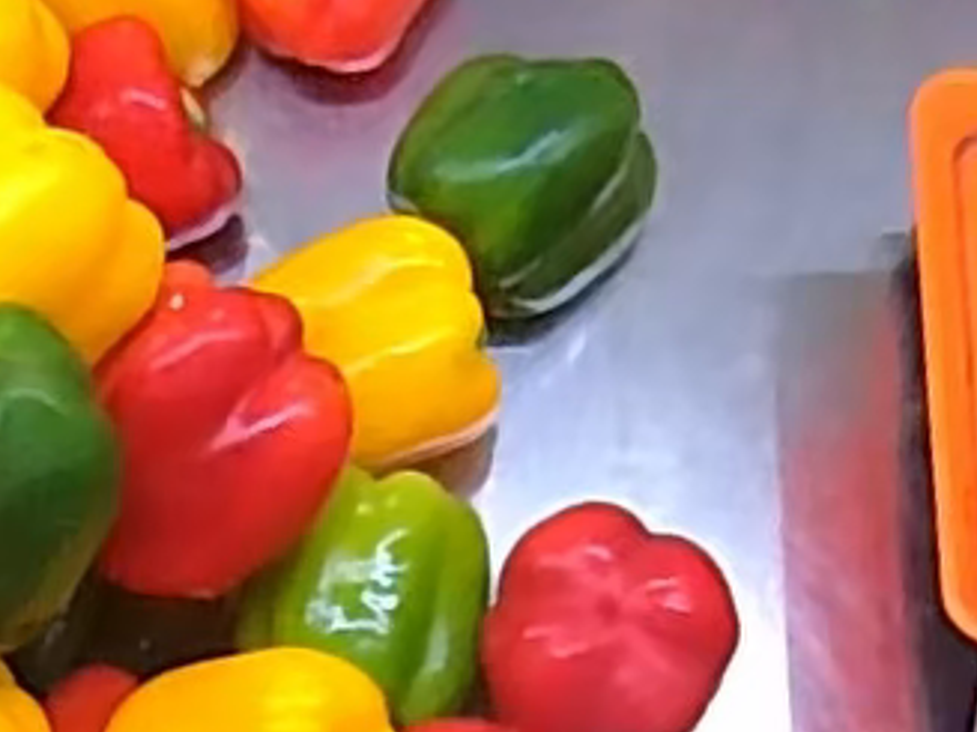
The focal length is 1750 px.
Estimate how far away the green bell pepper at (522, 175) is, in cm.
63.8
